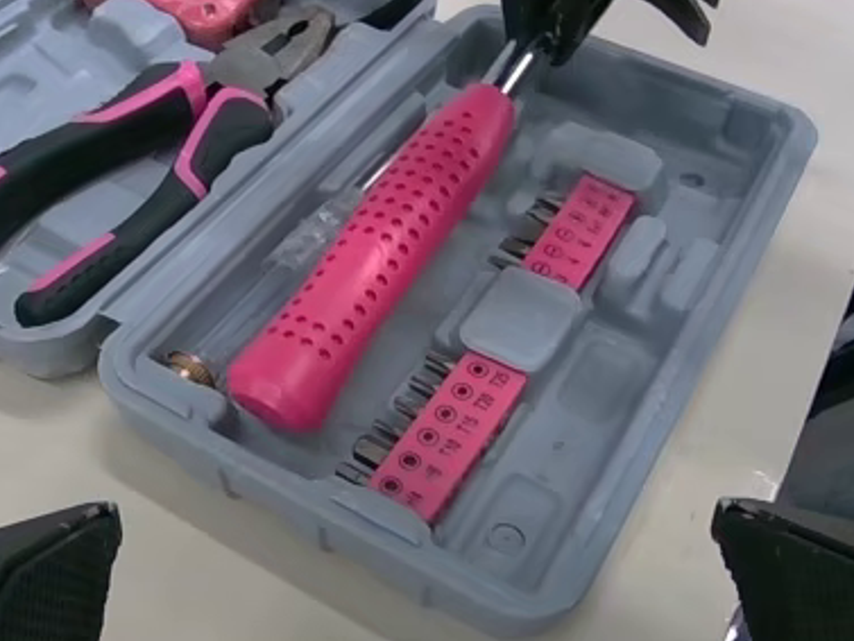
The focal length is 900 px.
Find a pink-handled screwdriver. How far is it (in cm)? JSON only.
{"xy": [286, 377], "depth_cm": 19.6}
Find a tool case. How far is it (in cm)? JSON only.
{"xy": [707, 155], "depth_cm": 27.5}
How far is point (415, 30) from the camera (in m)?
0.294
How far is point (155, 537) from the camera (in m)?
0.202
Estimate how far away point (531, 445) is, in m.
0.212
